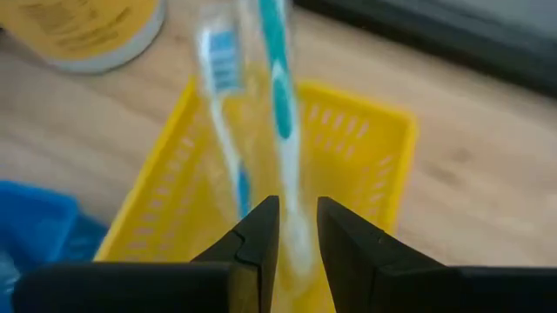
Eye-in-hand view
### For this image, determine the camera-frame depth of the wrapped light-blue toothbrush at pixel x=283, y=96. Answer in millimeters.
134 mm

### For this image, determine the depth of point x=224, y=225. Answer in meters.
0.171 m

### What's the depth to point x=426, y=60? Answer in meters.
0.208 m

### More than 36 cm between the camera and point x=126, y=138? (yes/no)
no

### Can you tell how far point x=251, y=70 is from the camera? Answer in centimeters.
13.4 cm

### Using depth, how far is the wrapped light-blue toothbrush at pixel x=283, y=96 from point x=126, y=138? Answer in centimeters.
12.6 cm

